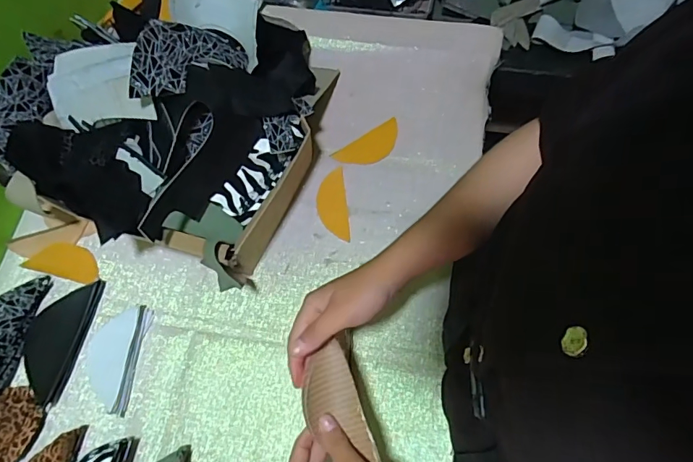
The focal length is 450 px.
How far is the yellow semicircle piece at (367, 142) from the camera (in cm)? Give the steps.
Opposite edges: (333, 158), (396, 119)
True span ~ 10.6 cm
Span in pixels = sqrt((396 - 333)**2 + (158 - 119)**2) = 74 px
Depth = focal length * true span / span in pixels = 450 * 10.6 / 74 = 64.5 cm
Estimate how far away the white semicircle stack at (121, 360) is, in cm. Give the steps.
Opposite edges: (141, 305), (110, 414)
True span ~ 13.4 cm
Span in pixels = sqrt((141 - 110)**2 + (414 - 305)**2) = 113 px
Depth = focal length * true span / span in pixels = 450 * 13.4 / 113 = 53.4 cm
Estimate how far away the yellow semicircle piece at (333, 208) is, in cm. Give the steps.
Opposite edges: (337, 167), (348, 242)
True span ~ 10.2 cm
Span in pixels = sqrt((348 - 337)**2 + (242 - 167)**2) = 76 px
Depth = focal length * true span / span in pixels = 450 * 10.2 / 76 = 60.4 cm
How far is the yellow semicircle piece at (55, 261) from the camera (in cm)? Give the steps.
Opposite edges: (27, 258), (98, 278)
True span ~ 9.5 cm
Span in pixels = sqrt((98 - 27)**2 + (278 - 258)**2) = 74 px
Depth = focal length * true span / span in pixels = 450 * 9.5 / 74 = 57.8 cm
